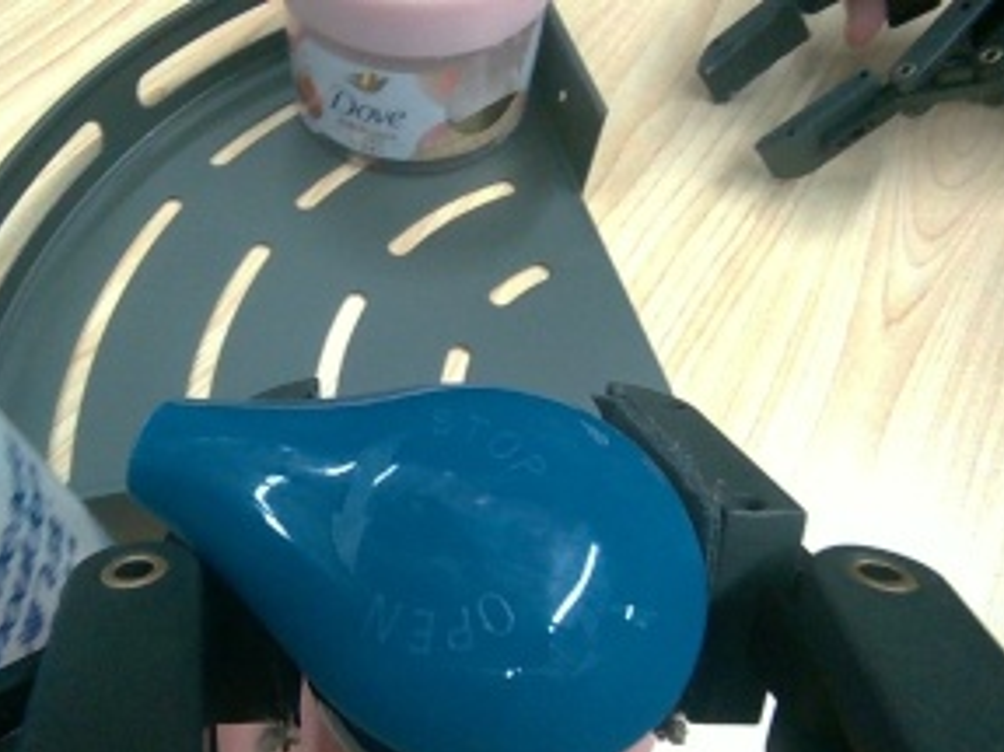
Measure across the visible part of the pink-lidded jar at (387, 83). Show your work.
Physical span: about 8.1 cm
Edges: (299, 83), (526, 83)
Span in the image = 526 - 299 = 227 px
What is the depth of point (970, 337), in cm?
25.7
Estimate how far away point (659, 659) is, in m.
0.068
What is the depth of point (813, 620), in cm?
6.9
